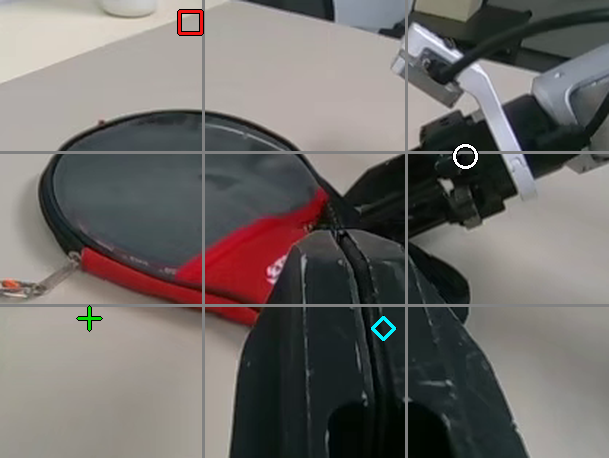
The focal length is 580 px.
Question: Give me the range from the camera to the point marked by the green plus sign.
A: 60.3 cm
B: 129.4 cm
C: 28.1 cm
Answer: C

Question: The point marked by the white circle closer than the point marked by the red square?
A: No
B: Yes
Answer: B

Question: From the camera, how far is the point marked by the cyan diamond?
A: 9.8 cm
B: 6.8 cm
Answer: B

